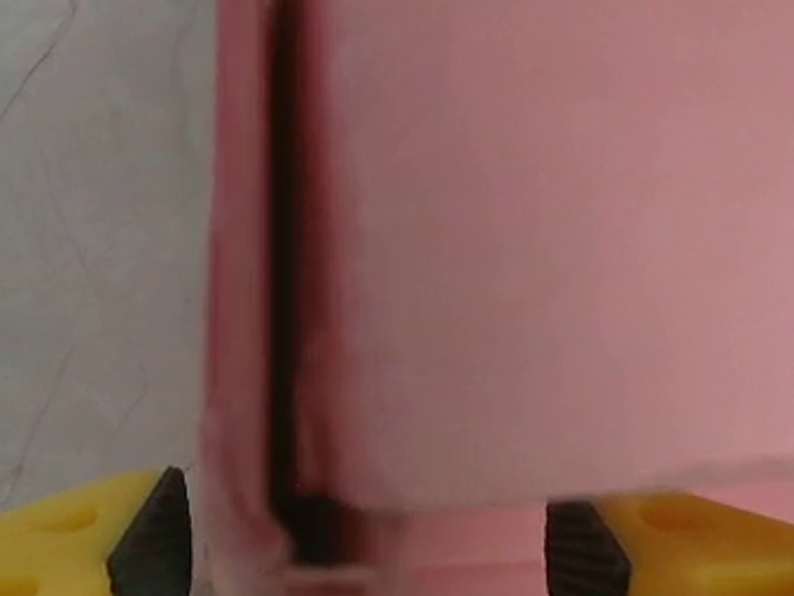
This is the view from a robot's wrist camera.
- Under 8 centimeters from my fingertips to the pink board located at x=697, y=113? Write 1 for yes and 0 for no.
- 1
